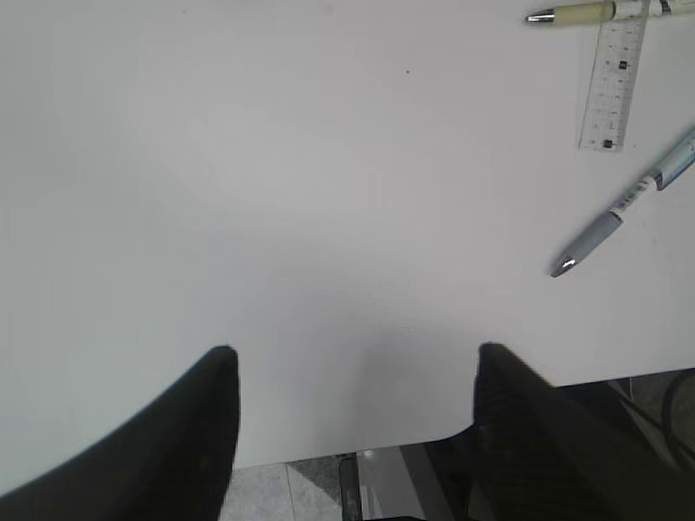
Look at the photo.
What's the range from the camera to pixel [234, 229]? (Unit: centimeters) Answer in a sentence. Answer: The camera sees pixel [234, 229] at a depth of 34.4 cm.
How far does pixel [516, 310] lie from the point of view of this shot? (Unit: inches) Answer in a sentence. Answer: Pixel [516, 310] is at a depth of 14.0 in.
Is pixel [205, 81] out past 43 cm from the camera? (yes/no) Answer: no
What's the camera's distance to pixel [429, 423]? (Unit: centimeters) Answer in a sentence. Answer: Along the camera's viewing axis, pixel [429, 423] is 35.7 cm out.
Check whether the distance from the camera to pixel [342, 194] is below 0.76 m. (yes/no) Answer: yes
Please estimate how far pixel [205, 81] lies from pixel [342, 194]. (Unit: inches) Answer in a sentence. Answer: Pixel [205, 81] and pixel [342, 194] are 4.4 in apart.
